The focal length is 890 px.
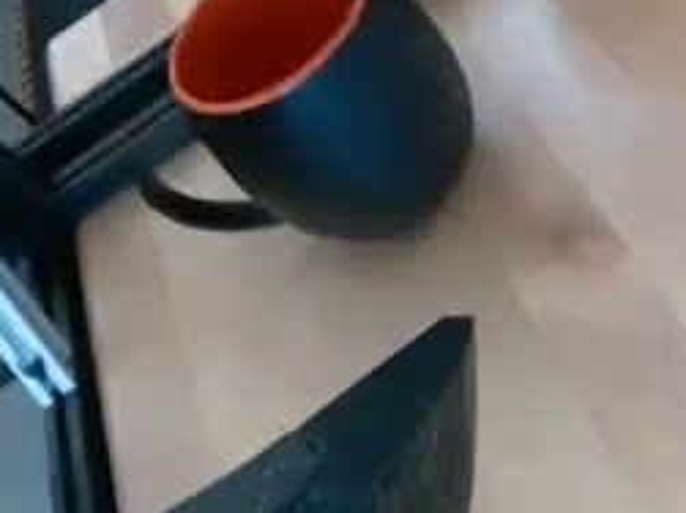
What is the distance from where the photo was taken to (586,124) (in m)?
0.375

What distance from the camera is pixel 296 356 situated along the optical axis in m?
0.400

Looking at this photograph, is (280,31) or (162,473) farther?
(162,473)

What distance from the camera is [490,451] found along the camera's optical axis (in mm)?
325

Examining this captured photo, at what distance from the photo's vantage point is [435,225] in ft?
1.291

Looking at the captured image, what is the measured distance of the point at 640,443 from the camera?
0.294 m

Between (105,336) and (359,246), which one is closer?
(359,246)

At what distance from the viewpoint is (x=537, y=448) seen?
0.315 metres

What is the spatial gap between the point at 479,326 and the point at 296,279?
4.03 inches

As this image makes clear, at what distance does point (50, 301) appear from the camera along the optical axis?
50.2 centimetres

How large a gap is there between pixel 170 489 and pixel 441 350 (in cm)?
33.1

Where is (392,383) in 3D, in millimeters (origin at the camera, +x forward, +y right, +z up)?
(86, 5, -12)

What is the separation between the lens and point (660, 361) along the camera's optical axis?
30.4 cm

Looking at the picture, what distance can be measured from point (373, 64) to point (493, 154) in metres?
0.096

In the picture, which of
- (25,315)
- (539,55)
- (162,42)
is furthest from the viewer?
(162,42)

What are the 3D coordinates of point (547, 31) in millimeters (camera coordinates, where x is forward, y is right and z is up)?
(416, 98, 109)

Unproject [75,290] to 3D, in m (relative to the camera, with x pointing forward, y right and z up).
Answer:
(0.513, -0.136, -0.017)

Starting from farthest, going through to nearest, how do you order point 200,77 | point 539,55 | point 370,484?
point 539,55 > point 200,77 > point 370,484

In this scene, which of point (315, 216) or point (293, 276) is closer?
point (315, 216)

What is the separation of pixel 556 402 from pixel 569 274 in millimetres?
53

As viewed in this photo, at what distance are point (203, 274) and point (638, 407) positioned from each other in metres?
0.235

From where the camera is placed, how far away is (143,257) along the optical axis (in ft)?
1.616

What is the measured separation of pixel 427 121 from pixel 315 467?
0.287m
